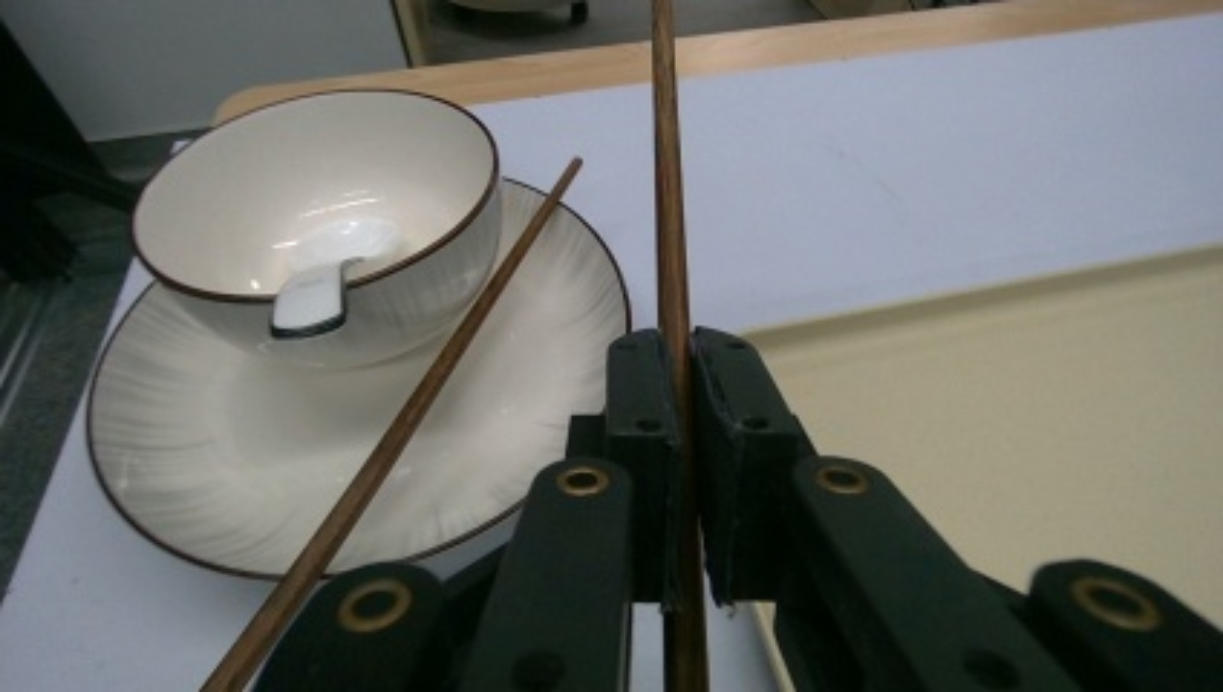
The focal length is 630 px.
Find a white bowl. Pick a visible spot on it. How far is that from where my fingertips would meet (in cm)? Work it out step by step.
Where the fingertips would meet: at (665, 387), depth ≈ 11.4 cm
White bowl: at (338, 162), depth ≈ 24.3 cm
Forward = object depth − fingertip depth = 24.3 − 11.4 = 12.9 cm
Right of the fingertips ≈ -11.6 cm
Down from the fingertips ≈ -7.9 cm
Straight-line distance = √(forward² + right² + down²) = √(12.9² + (-11.6)² + (-7.9)²) = 19.1 cm
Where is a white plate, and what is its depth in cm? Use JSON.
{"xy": [235, 436], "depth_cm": 22.0}
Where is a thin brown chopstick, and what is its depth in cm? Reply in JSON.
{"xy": [413, 410], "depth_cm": 19.2}
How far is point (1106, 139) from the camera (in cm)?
34.5
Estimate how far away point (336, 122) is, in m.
0.24
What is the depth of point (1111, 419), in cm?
22.8
